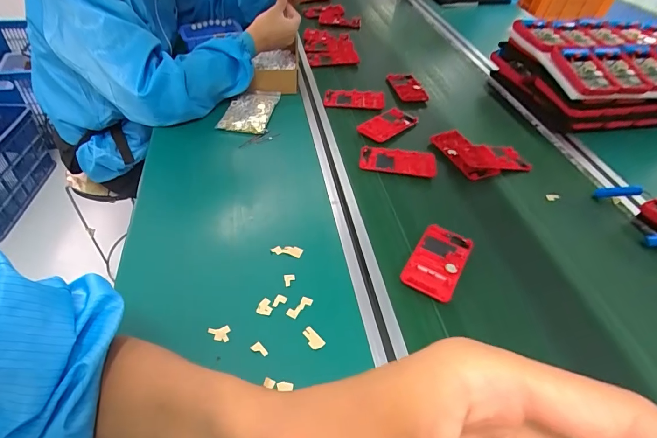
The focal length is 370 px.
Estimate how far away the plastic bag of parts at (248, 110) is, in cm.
73.0
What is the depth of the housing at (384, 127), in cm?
70.5
